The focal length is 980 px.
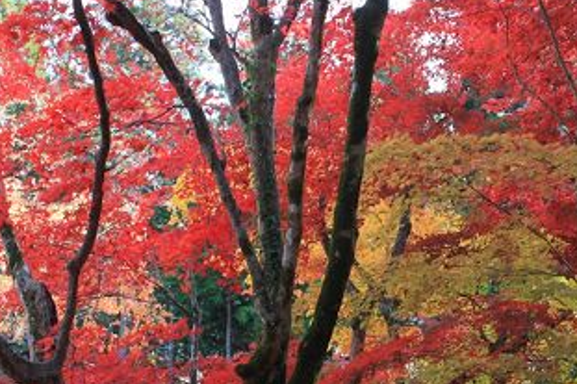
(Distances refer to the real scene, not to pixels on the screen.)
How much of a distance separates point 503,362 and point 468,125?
159 inches

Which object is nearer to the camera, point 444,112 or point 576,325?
point 576,325

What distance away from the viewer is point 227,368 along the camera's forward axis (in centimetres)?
1071

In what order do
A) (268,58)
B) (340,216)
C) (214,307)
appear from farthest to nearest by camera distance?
(214,307)
(268,58)
(340,216)

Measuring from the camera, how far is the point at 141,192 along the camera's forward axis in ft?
51.3

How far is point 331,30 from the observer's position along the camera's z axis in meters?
10.2

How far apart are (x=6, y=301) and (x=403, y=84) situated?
8005 mm

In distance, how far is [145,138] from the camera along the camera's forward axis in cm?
1200

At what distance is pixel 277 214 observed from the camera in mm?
7169

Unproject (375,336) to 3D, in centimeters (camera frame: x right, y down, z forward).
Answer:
(115, 191, 1284)

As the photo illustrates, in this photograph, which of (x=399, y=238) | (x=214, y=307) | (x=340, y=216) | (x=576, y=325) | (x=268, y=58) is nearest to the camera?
(x=340, y=216)

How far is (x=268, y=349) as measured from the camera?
21.7 feet

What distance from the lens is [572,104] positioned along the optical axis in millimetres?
12280

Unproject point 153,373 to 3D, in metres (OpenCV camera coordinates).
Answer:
(-1.50, 2.03, 11.06)

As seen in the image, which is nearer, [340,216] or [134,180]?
[340,216]

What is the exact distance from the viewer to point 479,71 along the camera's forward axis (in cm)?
1143

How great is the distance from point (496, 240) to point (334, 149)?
207cm

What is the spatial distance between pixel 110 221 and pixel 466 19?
566 cm

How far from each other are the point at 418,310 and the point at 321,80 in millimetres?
2894

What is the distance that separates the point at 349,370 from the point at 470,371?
111 centimetres

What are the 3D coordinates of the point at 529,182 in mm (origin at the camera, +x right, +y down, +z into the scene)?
(2106, -86, 8472)

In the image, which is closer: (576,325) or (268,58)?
(268,58)

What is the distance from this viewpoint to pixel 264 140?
7.36m
